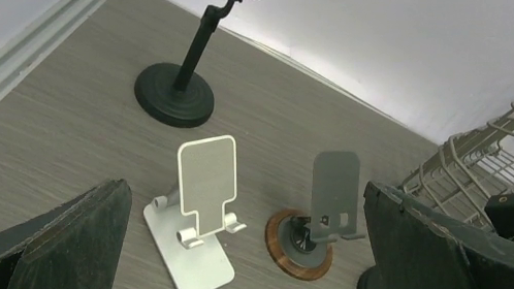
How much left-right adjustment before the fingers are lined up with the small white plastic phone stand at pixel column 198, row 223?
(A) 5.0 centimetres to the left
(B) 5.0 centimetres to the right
A

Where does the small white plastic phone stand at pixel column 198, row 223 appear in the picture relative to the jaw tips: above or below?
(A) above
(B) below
B

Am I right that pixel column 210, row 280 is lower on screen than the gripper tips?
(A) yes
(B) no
A

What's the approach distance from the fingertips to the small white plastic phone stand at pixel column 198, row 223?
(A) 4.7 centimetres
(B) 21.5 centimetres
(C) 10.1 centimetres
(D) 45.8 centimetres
C

